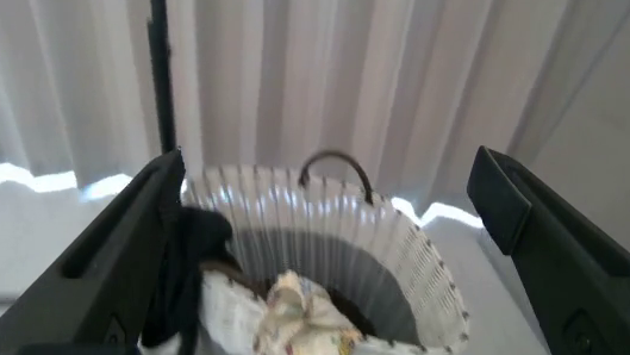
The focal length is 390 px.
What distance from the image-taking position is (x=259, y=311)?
0.50 metres

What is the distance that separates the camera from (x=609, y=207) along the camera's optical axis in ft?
3.16

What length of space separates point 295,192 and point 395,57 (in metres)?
0.59

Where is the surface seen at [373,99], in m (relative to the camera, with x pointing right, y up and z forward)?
(0.178, 0.244, 1.206)

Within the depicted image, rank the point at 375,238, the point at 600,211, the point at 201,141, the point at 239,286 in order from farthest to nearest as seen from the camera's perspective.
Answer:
the point at 201,141 → the point at 600,211 → the point at 375,238 → the point at 239,286

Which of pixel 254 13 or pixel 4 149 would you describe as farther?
pixel 4 149

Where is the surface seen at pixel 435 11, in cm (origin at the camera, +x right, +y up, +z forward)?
(33.1, 46.1, 106.8)

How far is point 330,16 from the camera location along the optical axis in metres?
1.07

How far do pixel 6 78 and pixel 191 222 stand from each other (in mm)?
1050

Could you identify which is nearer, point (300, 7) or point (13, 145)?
point (300, 7)

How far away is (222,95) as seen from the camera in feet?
3.88

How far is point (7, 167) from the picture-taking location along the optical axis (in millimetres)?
1299

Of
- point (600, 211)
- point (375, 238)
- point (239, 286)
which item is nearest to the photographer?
point (239, 286)

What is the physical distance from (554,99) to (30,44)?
158.2 cm

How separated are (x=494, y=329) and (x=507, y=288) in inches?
7.03

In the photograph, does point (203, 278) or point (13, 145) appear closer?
point (203, 278)

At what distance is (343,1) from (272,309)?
2.879 ft

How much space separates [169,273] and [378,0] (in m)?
0.90

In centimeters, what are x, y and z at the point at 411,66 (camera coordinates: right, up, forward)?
(28.3, 33.1, 114.7)

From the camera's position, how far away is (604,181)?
3.251 ft

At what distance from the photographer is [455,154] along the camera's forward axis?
4.308 feet

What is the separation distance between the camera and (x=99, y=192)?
51.25 inches

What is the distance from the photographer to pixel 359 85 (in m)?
1.19
